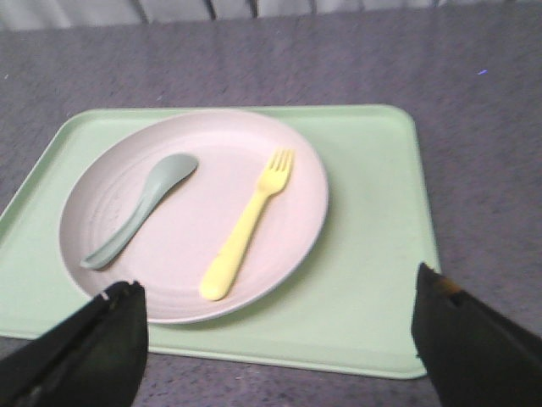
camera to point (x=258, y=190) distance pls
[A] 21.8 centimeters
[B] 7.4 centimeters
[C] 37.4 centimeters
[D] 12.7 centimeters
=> [C] 37.4 centimeters
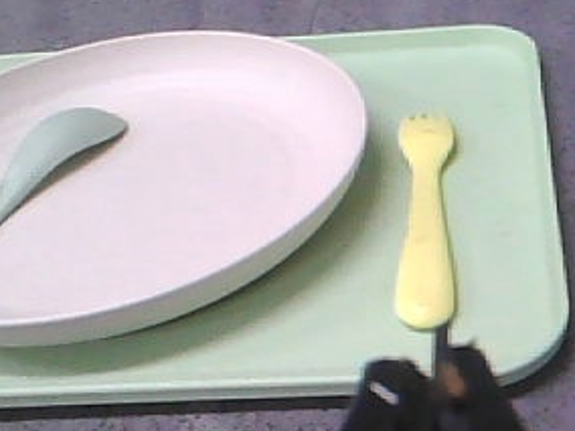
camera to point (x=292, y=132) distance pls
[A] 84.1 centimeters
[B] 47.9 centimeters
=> [B] 47.9 centimeters
